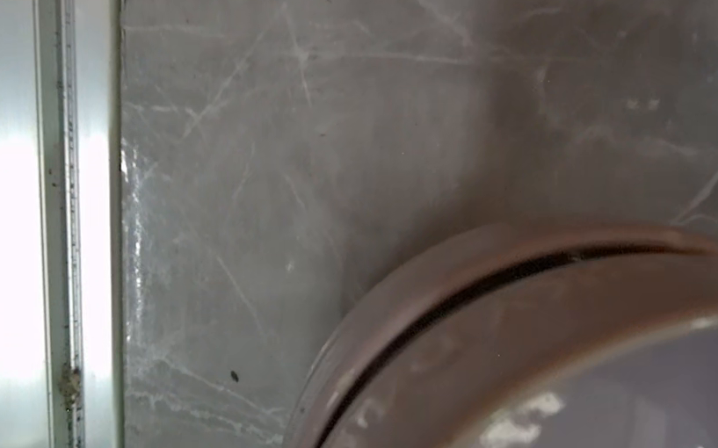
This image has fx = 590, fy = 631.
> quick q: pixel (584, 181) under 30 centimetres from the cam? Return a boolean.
true
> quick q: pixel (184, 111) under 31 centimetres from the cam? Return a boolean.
true
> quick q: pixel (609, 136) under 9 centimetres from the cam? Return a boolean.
false
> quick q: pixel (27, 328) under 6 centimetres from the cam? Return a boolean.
false
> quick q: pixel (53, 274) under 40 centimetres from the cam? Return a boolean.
true
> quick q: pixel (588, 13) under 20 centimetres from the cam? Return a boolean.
true
